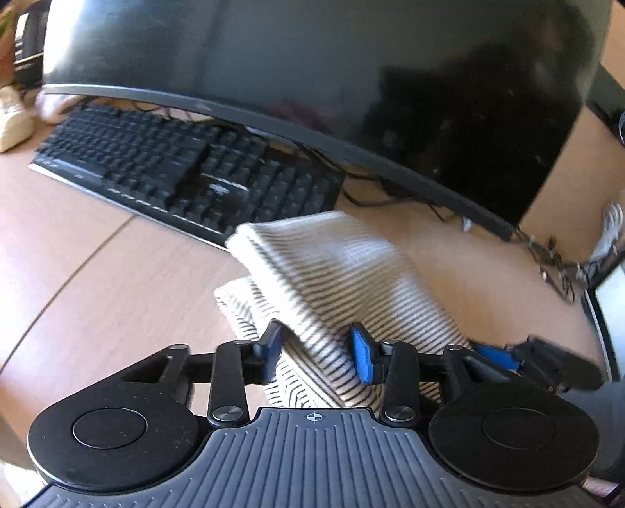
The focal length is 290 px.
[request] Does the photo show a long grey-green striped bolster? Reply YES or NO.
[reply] NO.
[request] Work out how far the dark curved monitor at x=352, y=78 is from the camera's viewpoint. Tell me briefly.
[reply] The distance between the lens and the dark curved monitor at x=352, y=78 is 21.5 cm.
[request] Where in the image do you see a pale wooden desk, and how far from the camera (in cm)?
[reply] x=97, y=281, 20.5 cm
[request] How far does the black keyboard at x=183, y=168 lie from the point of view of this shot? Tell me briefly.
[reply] Along the camera's viewing axis, the black keyboard at x=183, y=168 is 26.7 cm out.
